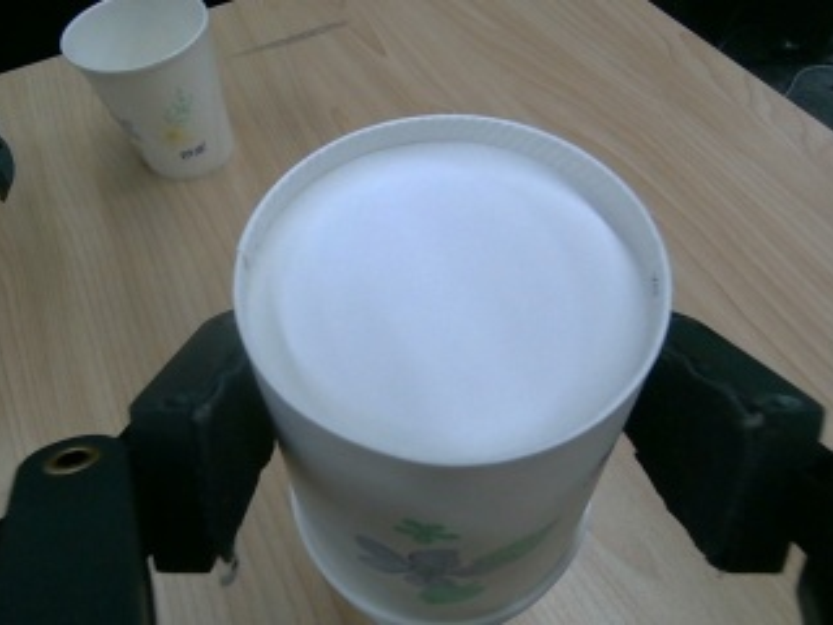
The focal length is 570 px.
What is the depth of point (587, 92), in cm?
36.0
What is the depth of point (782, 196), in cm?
30.6
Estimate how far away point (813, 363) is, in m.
0.253
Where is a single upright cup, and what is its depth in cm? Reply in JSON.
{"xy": [152, 82], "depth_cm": 27.5}
